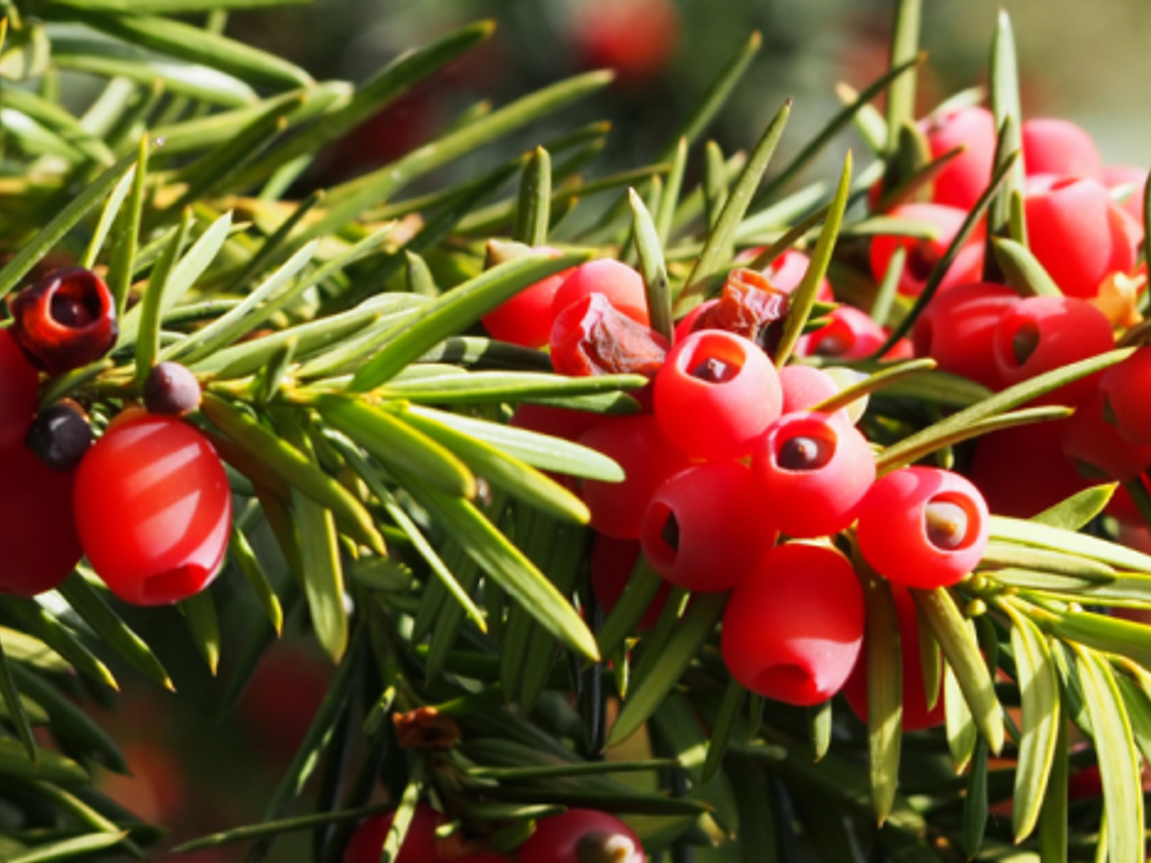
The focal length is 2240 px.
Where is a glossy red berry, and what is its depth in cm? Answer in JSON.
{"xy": [153, 510], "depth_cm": 13.2}
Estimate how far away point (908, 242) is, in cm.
18.9
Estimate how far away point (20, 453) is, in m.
0.136
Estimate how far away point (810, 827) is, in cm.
18.6
